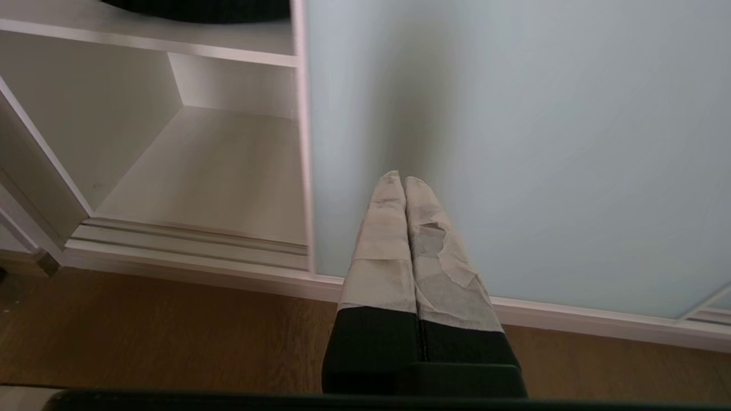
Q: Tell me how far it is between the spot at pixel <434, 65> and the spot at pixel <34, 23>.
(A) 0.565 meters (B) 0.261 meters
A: A
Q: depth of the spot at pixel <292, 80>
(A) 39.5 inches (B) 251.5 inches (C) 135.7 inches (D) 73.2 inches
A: A
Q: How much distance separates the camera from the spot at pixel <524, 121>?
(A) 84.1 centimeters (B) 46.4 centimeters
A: B
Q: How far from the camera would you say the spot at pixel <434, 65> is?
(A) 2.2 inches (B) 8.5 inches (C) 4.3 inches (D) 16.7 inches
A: D
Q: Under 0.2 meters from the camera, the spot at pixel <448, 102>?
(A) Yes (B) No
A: B
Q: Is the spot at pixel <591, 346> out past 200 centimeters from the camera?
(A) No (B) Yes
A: A
